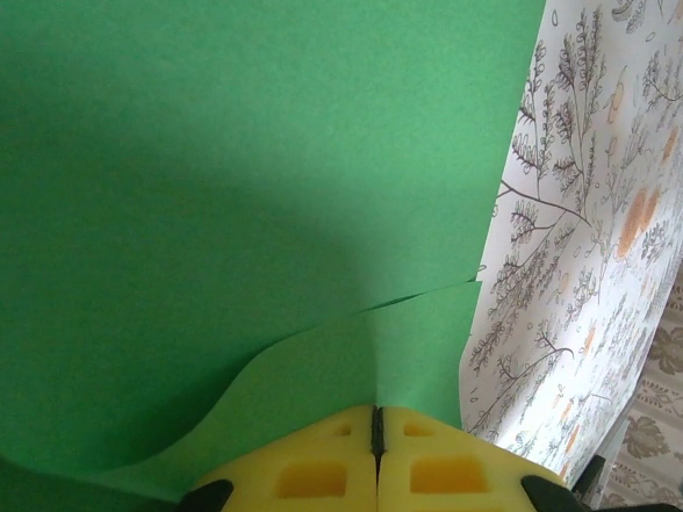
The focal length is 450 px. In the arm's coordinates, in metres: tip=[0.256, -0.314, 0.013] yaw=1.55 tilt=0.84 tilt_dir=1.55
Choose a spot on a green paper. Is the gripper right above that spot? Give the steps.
Green paper: pixel (237, 166)
Where the gripper would land: (355, 415)
Error right in the image ≈ -0.019 m
Error up in the image ≈ 0.058 m
Image right, in the arm's axes = (cos(yaw), sin(yaw)) = (cos(1.55), sin(1.55)) = (0.021, 1.000)
Image up, in the arm's axes = (-sin(yaw), cos(yaw)) = (-1.000, 0.021)
Move = error right · image right + error up · image up = -0.019 · (0.021, 1.000) + 0.058 · (-1.000, 0.021) = (-0.058, -0.018) m
Target = tip + move = (0.256, -0.314) + (-0.058, -0.018) = (0.198, -0.332) m
Length of the move = √((-0.058)² + (-0.018)²) = 0.061 m
Lined up (within 0.02 m)? 0.061 ≥ 0.02, so no
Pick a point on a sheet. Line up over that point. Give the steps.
Sheet: pixel (624, 116)
Where the gripper would land: (355, 415)
Error right in the image ≈ 0.145 m
Error up in the image ≈ 0.045 m
Image right, in the arm's axes = (cos(yaw), sin(yaw)) = (cos(1.55), sin(1.55)) = (0.021, 1.000)
Image up, in the arm's axes = (-sin(yaw), cos(yaw)) = (-1.000, 0.021)
Move = error right · image right + error up · image up = 0.145 · (0.021, 1.000) + 0.045 · (-1.000, 0.021) = (-0.042, 0.146) m
Target = tip + move = (0.256, -0.314) + (-0.042, 0.146) = (0.214, -0.168) m
Length of the move = √((-0.042)² + 0.146²) = 0.152 m
Lined up to begin with (within 0.02 m)? 0.152 ≥ 0.02, so no
